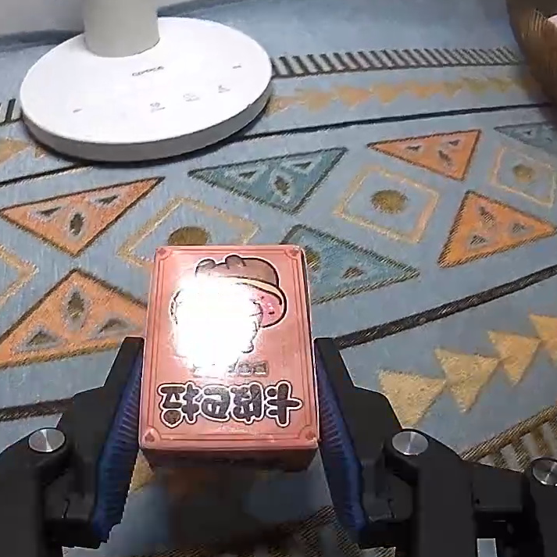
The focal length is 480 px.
To grab the lamp at column 137, row 87 from the side while staying clear of the orange packet at column 228, row 334, approach from its right or left side, camera's view?
left

In which direction, leftward or rightward from the camera, would a sideways sweep of the orange packet at column 228, row 334 bring it into contact with the lamp at column 137, row 87?
leftward

Towing the lamp at column 137, row 87 and the orange packet at column 228, row 334 away from the lens together, is the lamp at column 137, row 87 the trailing one?
no

